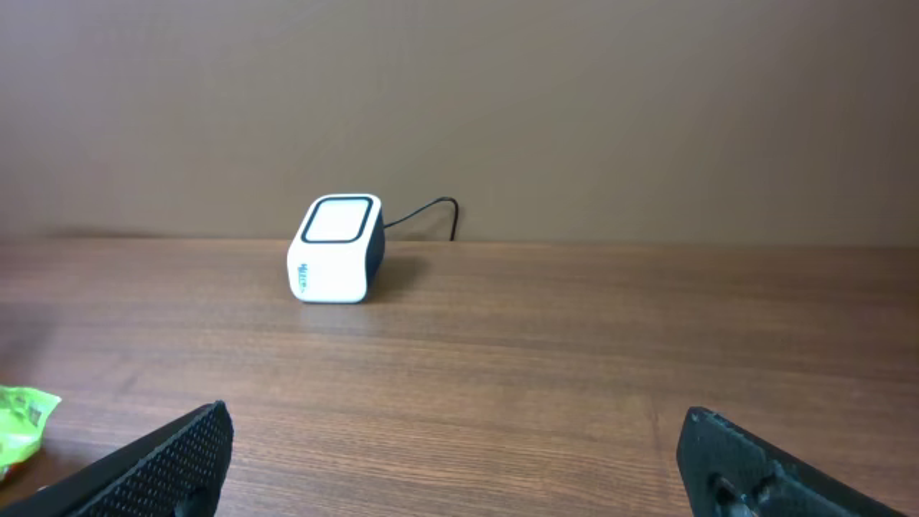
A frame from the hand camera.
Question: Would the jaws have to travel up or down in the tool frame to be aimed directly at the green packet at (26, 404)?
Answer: It's down in the gripper's frame.

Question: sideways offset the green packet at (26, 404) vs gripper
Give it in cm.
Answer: Close to 29.7 cm left.

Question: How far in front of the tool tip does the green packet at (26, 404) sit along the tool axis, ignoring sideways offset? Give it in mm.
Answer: 173 mm in the pointing direction.

